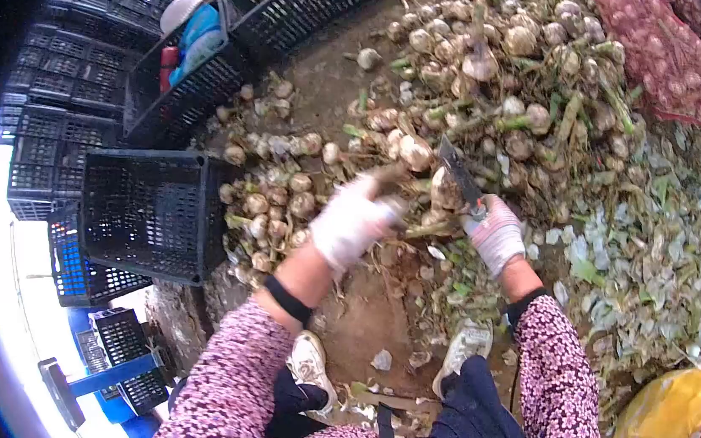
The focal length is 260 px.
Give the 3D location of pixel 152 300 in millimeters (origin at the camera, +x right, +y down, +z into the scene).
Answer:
(-839, 337, 811)

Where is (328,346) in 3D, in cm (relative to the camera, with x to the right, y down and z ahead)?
(-6.5, 33.5, 63.0)

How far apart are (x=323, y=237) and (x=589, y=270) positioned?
56.4 centimetres

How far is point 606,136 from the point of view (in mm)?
324

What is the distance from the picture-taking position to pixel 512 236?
0.34 m

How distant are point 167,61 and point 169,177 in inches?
14.17

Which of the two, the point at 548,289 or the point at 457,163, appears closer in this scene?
the point at 457,163

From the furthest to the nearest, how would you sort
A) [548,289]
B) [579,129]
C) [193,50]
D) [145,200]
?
1. [145,200]
2. [193,50]
3. [548,289]
4. [579,129]

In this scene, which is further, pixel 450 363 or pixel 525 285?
pixel 450 363

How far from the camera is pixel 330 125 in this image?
61.0 cm

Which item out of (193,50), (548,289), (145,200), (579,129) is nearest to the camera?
(579,129)

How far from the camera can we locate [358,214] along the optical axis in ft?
1.00

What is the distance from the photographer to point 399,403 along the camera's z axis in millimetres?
536

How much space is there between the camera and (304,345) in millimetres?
614

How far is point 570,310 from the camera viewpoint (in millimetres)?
383

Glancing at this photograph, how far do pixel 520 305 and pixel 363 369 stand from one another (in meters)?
0.45

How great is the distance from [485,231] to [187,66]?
806 mm

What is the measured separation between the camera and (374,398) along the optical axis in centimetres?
57.5

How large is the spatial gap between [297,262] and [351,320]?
14.61 inches

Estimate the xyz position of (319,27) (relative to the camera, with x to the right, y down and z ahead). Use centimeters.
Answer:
(-10.6, -54.8, 60.2)

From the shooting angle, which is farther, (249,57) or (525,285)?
(249,57)

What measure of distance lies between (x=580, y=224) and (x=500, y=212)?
0.28 m

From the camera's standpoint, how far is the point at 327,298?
2.052 feet
